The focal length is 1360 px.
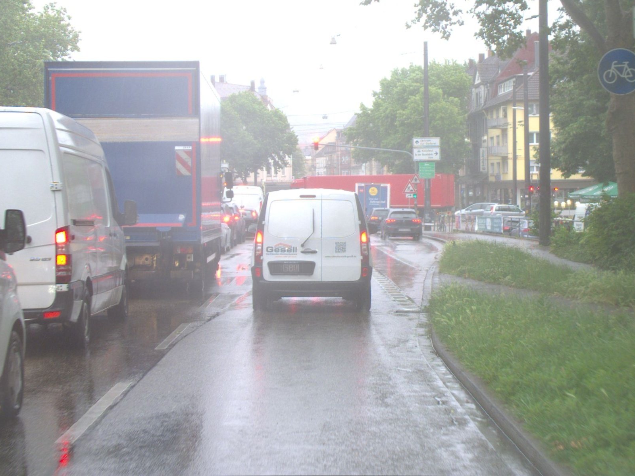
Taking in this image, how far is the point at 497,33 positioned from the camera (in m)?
39.2

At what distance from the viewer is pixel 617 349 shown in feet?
32.3

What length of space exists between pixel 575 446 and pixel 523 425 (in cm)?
150

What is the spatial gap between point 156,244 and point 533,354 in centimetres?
1200

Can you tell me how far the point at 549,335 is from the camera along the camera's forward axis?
11784mm

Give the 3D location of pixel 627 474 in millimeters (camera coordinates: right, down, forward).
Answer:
(1536, 1162, 6735)

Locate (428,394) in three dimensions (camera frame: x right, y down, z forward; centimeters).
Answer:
(92, 129, 1124)

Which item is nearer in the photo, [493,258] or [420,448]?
[420,448]

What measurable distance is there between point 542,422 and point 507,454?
336 millimetres

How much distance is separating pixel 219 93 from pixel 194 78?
474mm

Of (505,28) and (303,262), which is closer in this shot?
(303,262)

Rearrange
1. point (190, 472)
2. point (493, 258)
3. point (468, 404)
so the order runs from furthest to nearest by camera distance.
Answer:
point (493, 258)
point (190, 472)
point (468, 404)

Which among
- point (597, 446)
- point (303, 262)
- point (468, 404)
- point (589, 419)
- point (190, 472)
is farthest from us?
point (190, 472)

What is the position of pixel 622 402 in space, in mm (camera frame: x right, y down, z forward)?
(1821, 978, 8123)

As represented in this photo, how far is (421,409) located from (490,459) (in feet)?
6.51

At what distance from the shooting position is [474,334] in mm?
13935

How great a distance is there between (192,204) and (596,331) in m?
11.4

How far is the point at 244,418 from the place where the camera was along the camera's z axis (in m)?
22.0

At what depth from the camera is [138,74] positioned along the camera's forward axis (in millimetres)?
22201

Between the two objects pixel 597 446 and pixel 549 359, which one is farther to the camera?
pixel 549 359

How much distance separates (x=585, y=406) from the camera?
28.7 ft

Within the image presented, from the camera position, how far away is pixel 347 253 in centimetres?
1923

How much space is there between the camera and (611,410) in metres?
8.18
